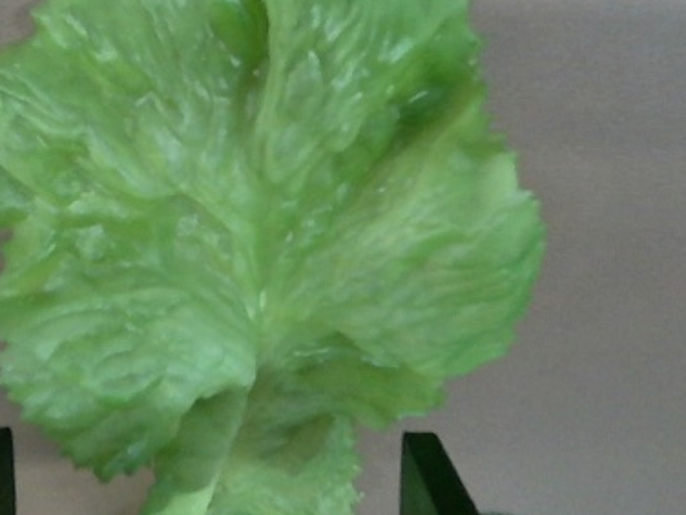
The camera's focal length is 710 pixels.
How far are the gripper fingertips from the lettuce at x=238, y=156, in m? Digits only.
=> 0.071
